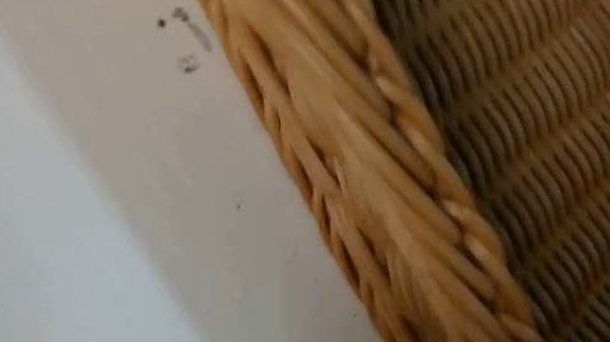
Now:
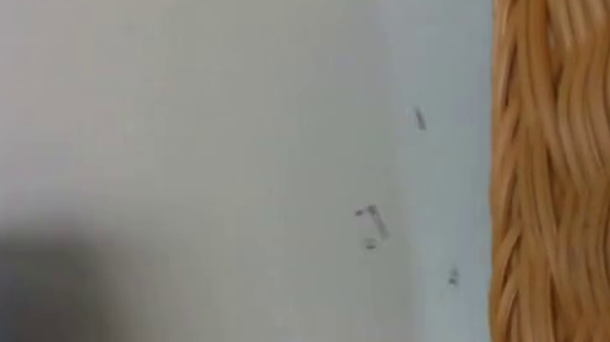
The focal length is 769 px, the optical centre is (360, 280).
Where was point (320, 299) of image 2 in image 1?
[144, 167]
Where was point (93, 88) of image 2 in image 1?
out of view
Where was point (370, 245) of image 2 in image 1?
[198, 72]
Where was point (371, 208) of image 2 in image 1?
[185, 18]
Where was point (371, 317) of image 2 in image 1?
[229, 170]
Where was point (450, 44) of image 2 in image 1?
out of view
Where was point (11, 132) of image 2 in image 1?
out of view
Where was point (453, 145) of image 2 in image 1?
out of view
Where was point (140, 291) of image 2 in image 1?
out of view
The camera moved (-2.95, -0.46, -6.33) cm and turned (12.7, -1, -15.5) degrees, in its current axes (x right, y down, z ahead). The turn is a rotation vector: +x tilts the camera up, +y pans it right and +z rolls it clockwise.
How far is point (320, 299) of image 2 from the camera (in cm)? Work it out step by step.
In image 1: (144, 167)
Lens distortion: small
With the camera's turn undone = (144, 167) rotated by (-12.7, 1, 15.5) degrees = (176, 286)
Parallax in x = 176 − 320 = -144 px
Pixels from centre = 176 − 360 = -184 px
Depth = (focal length × move right − pixels from centre × move ahead) ÷ parallax = (769 × (-2.95) − (-184) × (-6.33)) ÷ (-144) = (-2268.55 − 1164.72) ÷ (-144) = -3433.27 ÷ (-144) = 23.8 cm
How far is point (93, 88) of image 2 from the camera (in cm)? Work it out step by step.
In image 1: out of view, so can't triangulate
Estimated depth ≈ 20.5 cm
